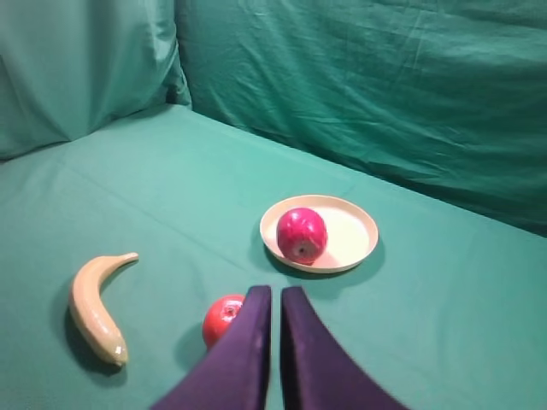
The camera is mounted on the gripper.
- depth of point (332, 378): 74 mm
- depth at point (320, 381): 73 mm
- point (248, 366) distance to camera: 78 mm
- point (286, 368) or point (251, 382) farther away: Point (286, 368)
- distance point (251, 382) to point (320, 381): 12 mm
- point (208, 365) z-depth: 79 mm
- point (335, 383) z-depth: 73 mm
